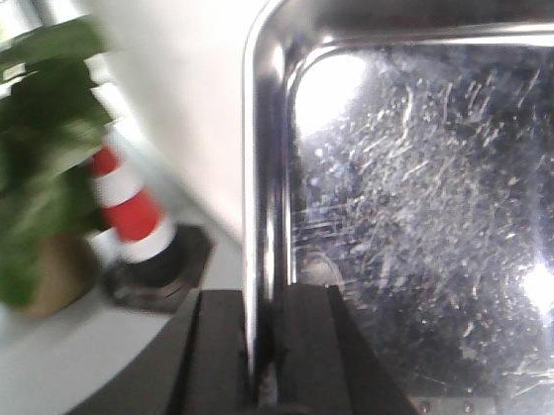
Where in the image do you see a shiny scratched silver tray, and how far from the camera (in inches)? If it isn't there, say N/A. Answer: x=425, y=209, 6.1 in
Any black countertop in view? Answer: no
